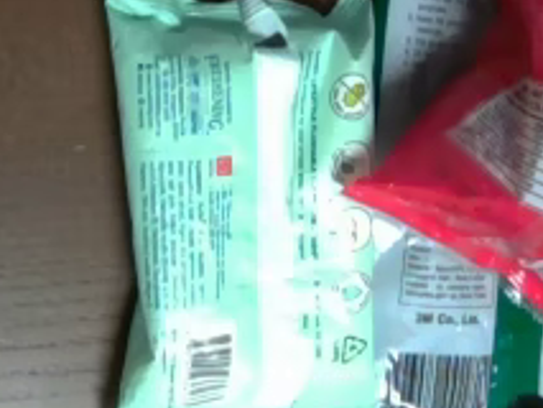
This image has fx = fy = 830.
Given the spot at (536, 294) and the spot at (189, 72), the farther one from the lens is the spot at (536, 294).
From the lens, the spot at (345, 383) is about 25.9 cm away.
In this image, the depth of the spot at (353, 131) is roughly 23.6 cm.
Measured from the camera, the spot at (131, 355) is 23.5 cm away.
